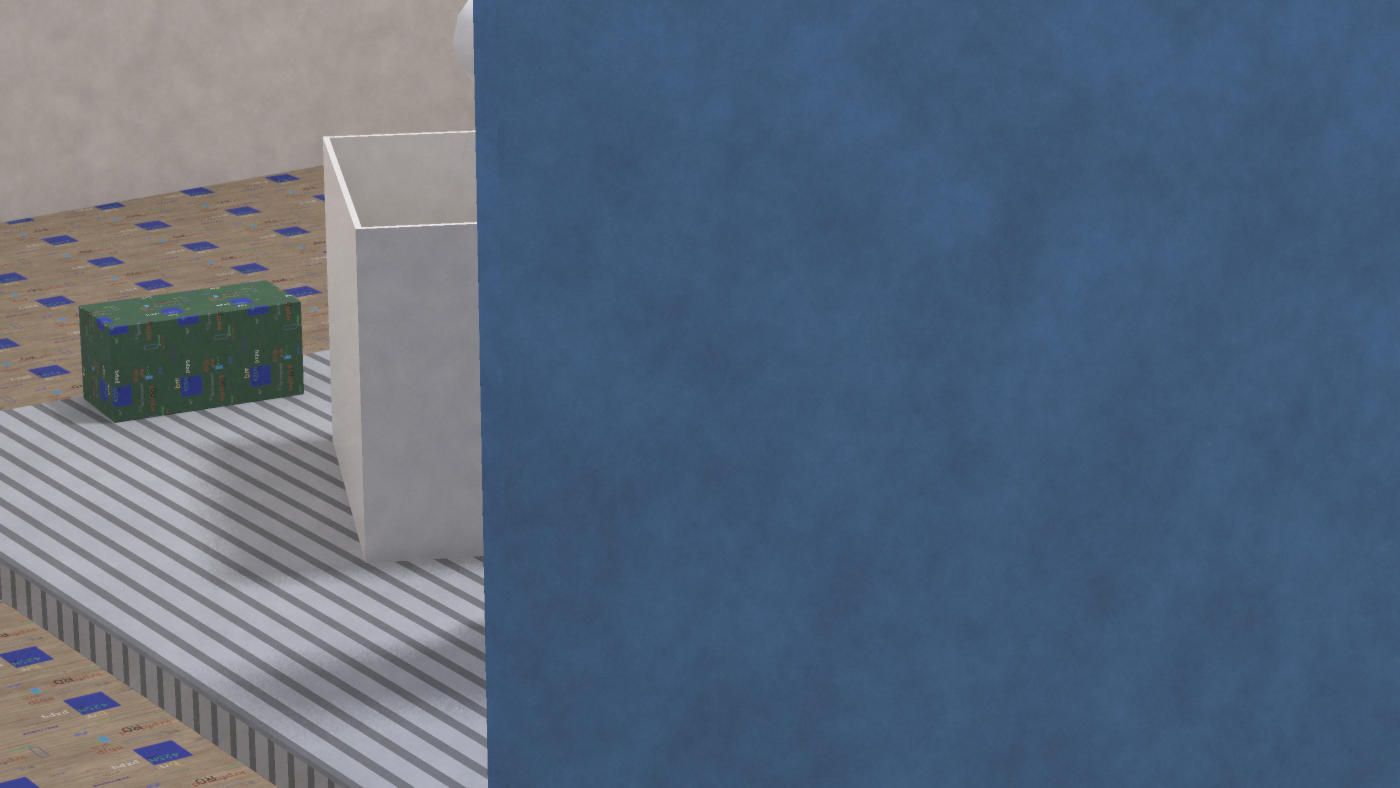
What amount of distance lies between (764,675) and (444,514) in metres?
0.476

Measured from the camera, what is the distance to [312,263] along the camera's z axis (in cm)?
577.0

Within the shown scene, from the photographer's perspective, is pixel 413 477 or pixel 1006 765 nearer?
pixel 1006 765

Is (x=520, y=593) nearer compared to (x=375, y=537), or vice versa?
(x=520, y=593)

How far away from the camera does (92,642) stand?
7.034ft

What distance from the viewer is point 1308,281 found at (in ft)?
6.474

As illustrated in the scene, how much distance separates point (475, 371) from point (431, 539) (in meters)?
0.115

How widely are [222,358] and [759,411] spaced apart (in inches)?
34.23

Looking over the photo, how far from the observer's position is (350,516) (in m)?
2.323

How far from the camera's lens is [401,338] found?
2197mm

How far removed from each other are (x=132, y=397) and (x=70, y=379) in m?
2.672

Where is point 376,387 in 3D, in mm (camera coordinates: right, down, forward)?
(-204, -4, 2204)

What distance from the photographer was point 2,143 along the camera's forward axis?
5.996 meters

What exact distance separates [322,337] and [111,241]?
0.714 metres

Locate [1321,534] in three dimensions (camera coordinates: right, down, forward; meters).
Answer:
(0.360, 0.081, 2.031)

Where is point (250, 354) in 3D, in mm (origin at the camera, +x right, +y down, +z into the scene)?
(-328, -29, 2556)

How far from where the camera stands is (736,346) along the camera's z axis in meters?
1.745

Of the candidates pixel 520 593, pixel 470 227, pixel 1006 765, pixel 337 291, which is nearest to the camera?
pixel 520 593

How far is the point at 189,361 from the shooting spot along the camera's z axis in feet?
8.314

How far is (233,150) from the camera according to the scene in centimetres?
630.3

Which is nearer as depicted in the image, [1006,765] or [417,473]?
[1006,765]

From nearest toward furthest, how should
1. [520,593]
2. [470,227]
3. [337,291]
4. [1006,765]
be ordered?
[520,593] < [1006,765] < [470,227] < [337,291]

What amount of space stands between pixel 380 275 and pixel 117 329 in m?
0.386
